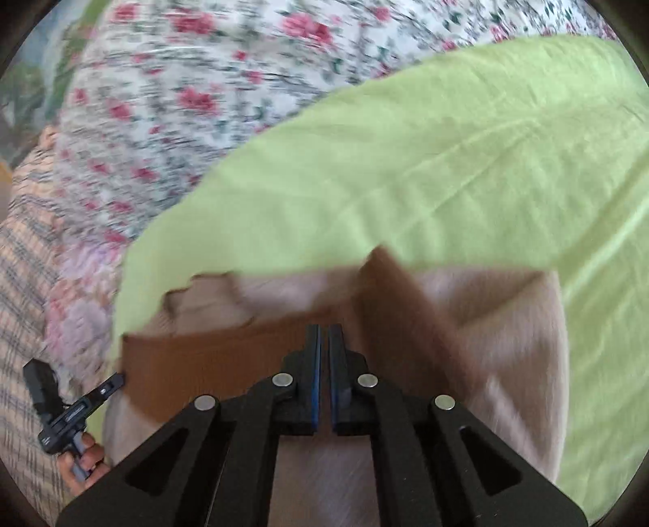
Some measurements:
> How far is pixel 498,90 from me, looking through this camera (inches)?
Somewhere near 5.1 inches.
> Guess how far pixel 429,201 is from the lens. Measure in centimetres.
I'd estimate 15.2 centimetres.
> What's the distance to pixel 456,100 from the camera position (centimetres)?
It's about 15.1 centimetres away.
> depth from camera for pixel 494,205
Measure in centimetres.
The camera is 12.3 centimetres from pixel 494,205.
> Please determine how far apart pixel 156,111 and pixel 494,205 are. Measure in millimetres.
My estimate is 391 millimetres.
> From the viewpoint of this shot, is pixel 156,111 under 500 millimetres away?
yes
